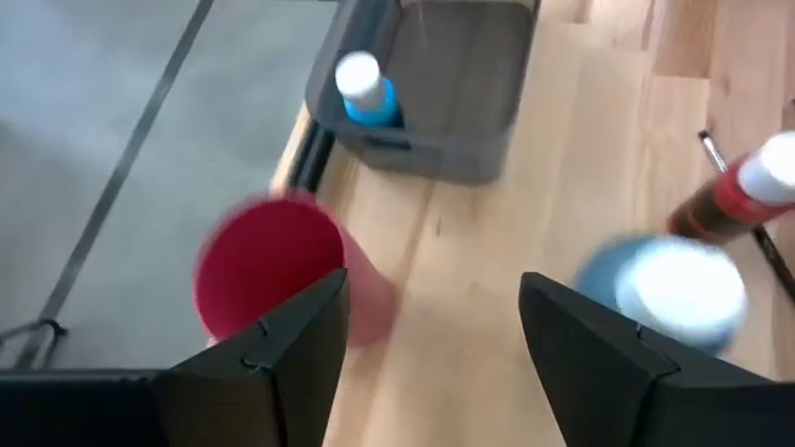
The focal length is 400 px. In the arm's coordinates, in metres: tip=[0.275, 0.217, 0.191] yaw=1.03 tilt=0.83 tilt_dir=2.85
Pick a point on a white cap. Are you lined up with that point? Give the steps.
White cap: pixel (680, 287)
Where the gripper would land if it went straight down: (487, 370)
Gap right in the image ≈ 0.066 m
Gap up in the image ≈ 0.003 m
Image right, in the arm's axes = (cos(yaw), sin(yaw)) = (cos(1.03), sin(1.03)) = (0.515, 0.857)
Image up, in the arm's axes = (-sin(yaw), cos(yaw)) = (-0.857, 0.515)
Move = gap right × image right + gap up × image up = 0.066 × (0.515, 0.857) + 0.003 × (-0.857, 0.515) = (0.031, 0.058) m
Target = tip + move = (0.275, 0.217) + (0.031, 0.058) = (0.306, 0.275) m
Length of the move = √(0.031² + 0.058²) = 0.066 m
Lined up (within 0.02 m)? 0.066 ≥ 0.02, so no
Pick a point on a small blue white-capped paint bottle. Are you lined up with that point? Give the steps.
Small blue white-capped paint bottle: pixel (365, 88)
Where the gripper would land if it went straight down: (487, 370)
Gap right in the image ≈ -0.050 m
Gap up in the image ≈ 0.149 m
Image right, in the arm's axes = (cos(yaw), sin(yaw)) = (cos(1.03), sin(1.03)) = (0.515, 0.857)
Image up, in the arm's axes = (-sin(yaw), cos(yaw)) = (-0.857, 0.515)
Move = gap right × image right + gap up × image up = -0.050 × (0.515, 0.857) + 0.149 × (-0.857, 0.515) = (-0.153, 0.034) m
Target = tip + move = (0.275, 0.217) + (-0.153, 0.034) = (0.122, 0.251) m
Length of the move = √((-0.153)² + 0.034²) = 0.157 m
Lined up (within 0.02 m)? 0.157 ≥ 0.02, so no
